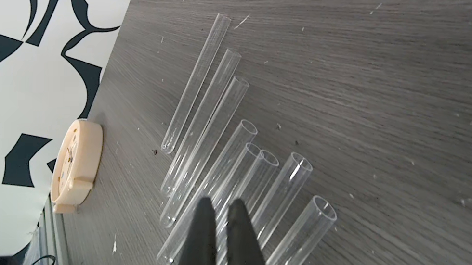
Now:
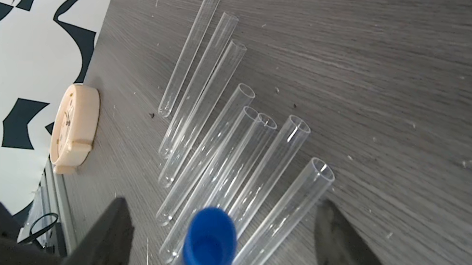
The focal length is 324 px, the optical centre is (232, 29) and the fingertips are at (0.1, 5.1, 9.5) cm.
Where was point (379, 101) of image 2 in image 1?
[378, 138]
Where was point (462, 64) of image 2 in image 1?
[456, 101]
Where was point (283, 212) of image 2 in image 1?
[286, 254]
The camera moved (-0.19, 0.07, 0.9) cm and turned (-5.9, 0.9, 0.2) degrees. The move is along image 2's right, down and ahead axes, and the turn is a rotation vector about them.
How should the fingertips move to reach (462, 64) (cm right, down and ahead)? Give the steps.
Same point in image 1: (456, 101)
Lens distortion: small
With the camera's turn undone = (456, 101) rotated by (5.9, -0.9, -0.2) degrees = (445, 65)
Parallax in x = 445 - 462 = -17 px
Pixels from centre = 445 - 232 = 213 px
Depth = (focal length × move right - pixels from centre × move ahead) / parallax = (324 × (-0.19) - 213 × 0.9) / (-17) = (-61.56 - 191.7) / (-17) = -253.26 / (-17) = 14.9 cm
Right of the camera = (x - centre x) × depth / focal length = (462 - 232) × 14.9 / 324 = 10.6 cm
Down from the camera = (y - centre y) × depth / focal length = (64 - 29) × 14.9 / 324 = 1.6 cm
Offset = (right, down, depth) - fingertips = (10.6, 1.6, 14.9) - (0.1, 5.1, 9.5) = (10.5, -3.5, 5.4) cm
Between the fingers? no
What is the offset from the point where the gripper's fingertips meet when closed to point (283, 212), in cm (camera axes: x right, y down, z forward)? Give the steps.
Same point in image 1: (286, 254)
Lens distortion: small
With the camera's turn undone = (286, 254) rotated by (5.9, -0.9, -0.2) degrees = (278, 207)
Parallax in x = 278 - 283 = -5 px, too small to triangulate
Depth ≈ 20.7 cm
Right of the camera ≈ 3.3 cm
Down from the camera ≈ 11.0 cm
Offset = (right, down, depth) - fingertips = (3.3, 11.0, 20.7) - (0.1, 5.1, 9.5) = (3.2, 5.9, 11.2) cm
Between the fingers? no
